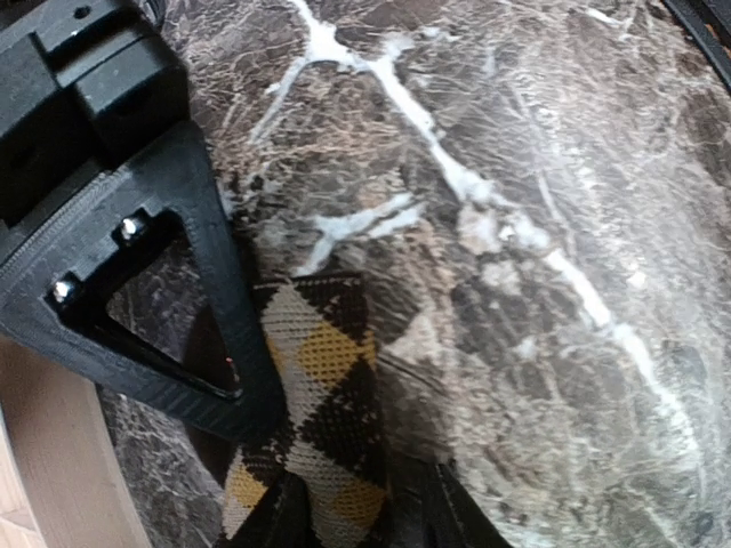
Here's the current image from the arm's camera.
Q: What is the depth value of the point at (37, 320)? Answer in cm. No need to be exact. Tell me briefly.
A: 6 centimeters, roughly.
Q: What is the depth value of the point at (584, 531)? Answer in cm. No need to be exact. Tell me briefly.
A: 8 centimeters, roughly.
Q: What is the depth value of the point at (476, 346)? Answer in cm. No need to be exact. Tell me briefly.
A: 10 centimeters, roughly.
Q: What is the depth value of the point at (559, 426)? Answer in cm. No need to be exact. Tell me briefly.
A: 9 centimeters, roughly.
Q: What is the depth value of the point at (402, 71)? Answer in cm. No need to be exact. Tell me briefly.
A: 11 centimeters, roughly.
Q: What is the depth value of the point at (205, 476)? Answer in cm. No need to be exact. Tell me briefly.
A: 13 centimeters, roughly.
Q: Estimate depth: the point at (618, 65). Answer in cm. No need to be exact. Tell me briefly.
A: 9 centimeters.
